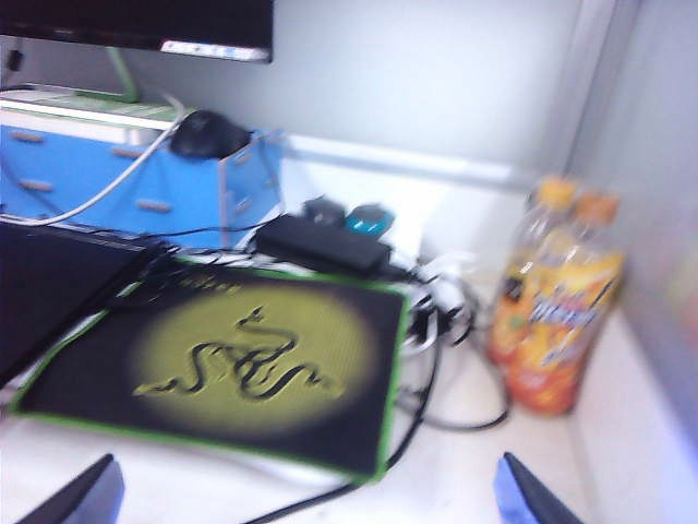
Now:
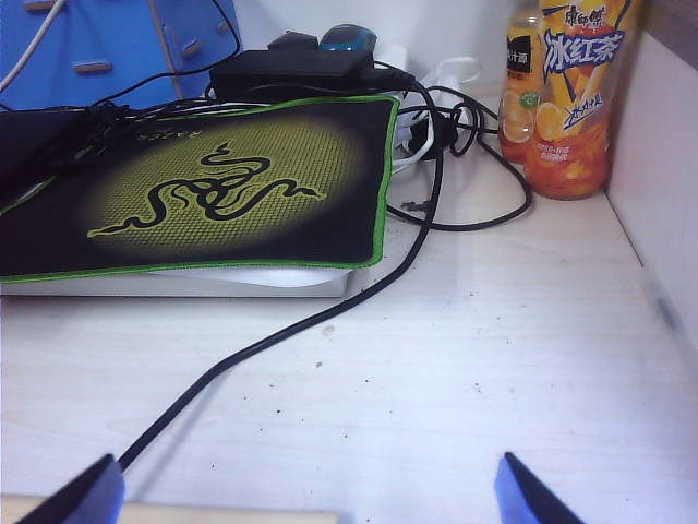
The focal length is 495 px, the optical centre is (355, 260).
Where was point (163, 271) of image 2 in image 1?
[197, 445]
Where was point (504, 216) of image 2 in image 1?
[484, 425]
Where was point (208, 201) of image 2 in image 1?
[242, 374]
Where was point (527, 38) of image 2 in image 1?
[521, 281]
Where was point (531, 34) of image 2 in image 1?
[525, 279]
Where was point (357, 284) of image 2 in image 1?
hidden
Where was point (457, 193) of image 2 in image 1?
[446, 384]
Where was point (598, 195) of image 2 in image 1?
[565, 418]
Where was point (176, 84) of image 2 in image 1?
[223, 234]
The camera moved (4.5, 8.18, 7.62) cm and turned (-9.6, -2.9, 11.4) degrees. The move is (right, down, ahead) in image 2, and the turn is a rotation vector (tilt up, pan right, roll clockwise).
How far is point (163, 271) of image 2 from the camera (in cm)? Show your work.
Same point in image 1: (197, 445)
Lens distortion: small
With the camera's turn undone = (197, 445) rotated by (9.6, 2.9, -11.4) degrees = (260, 377)
Shift in y = 377 - 271 = 106 px
Pixels from centre = 377 - 260 = 117 px
Depth = (focal length * move down - pixels from centre * move ahead) / shift = (495 * 8.18 - 117 * 7.62) / 106 = (4049.1 - 891.54) / 106 = 3157.56 / 106 = 29.8 cm
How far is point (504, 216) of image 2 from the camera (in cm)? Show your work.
Same point in image 1: (484, 425)
Lens distortion: small
With the camera's turn undone = (484, 425) rotated by (9.6, 2.9, -11.4) degrees = (527, 309)
Shift in y = 309 - 216 = 93 px
Pixels from centre = 309 - 260 = 49 px
Depth = (focal length * move down - pixels from centre * move ahead) / shift = (495 * 8.18 - 49 * 7.62) / 93 = (4049.1 - 373.38) / 93 = 3675.72 / 93 = 39.5 cm
